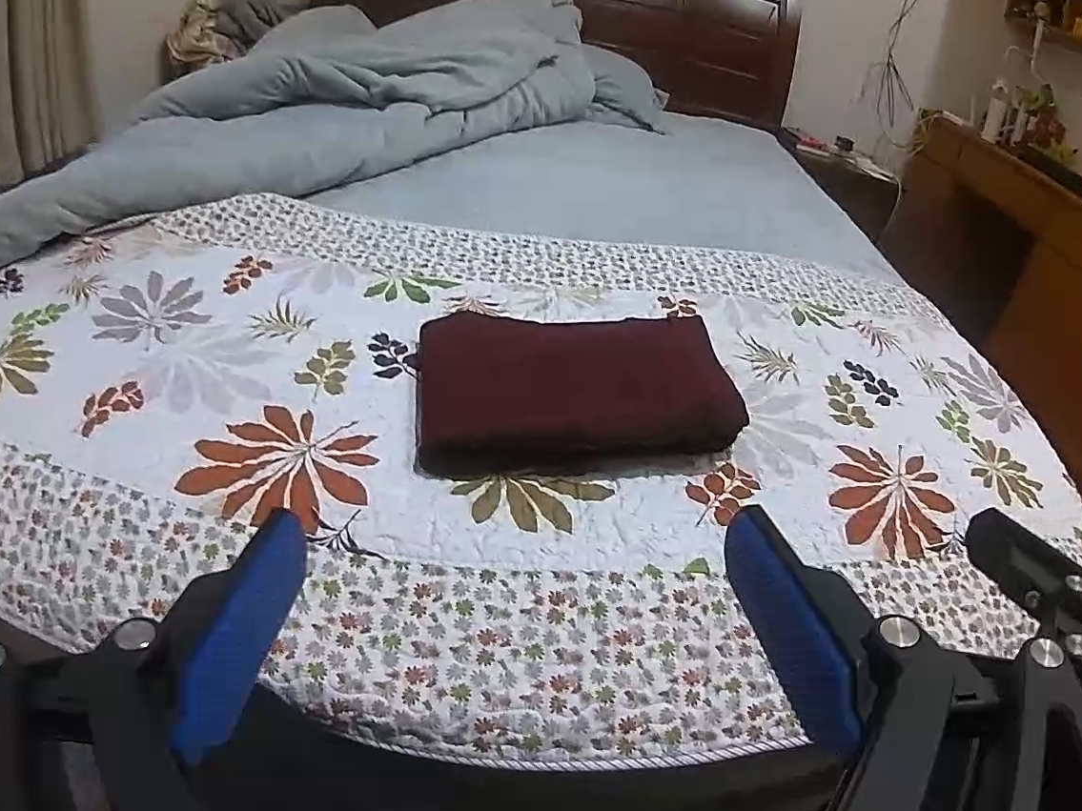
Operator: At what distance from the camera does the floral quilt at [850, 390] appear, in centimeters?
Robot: 65.2 cm.
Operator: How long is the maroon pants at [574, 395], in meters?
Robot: Estimated 0.319 m.
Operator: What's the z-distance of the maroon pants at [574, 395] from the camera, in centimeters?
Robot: The maroon pants at [574, 395] sits about 56.1 cm away.
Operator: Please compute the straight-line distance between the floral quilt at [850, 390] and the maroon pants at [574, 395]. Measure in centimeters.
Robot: Looks like 37.8 cm.
